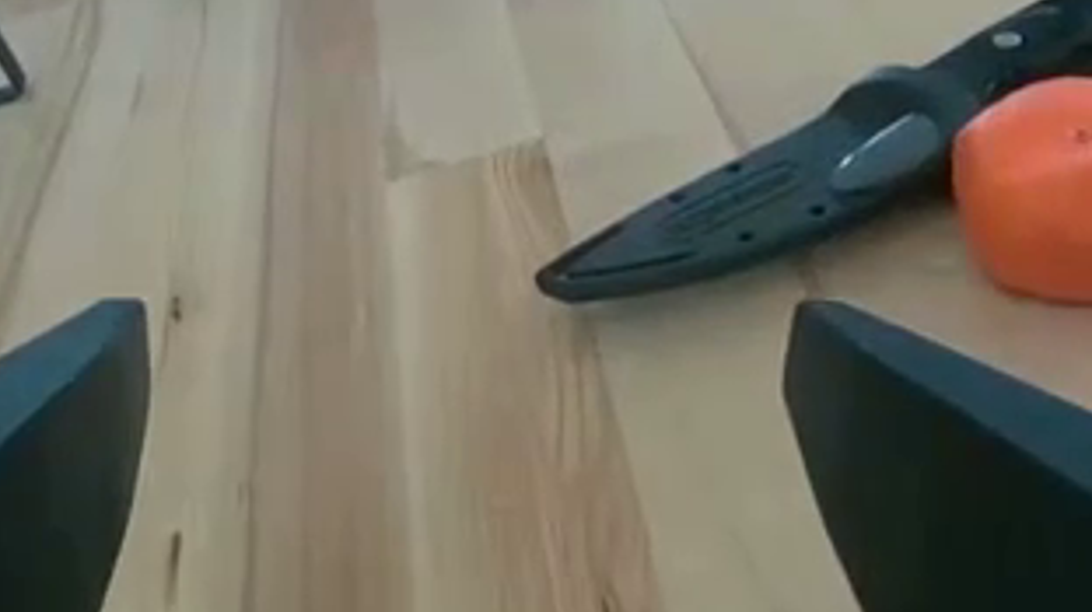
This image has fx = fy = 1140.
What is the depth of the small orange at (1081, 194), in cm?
20.9
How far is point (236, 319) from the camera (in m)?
0.281
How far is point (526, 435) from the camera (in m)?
0.226
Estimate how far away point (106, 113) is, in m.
0.389
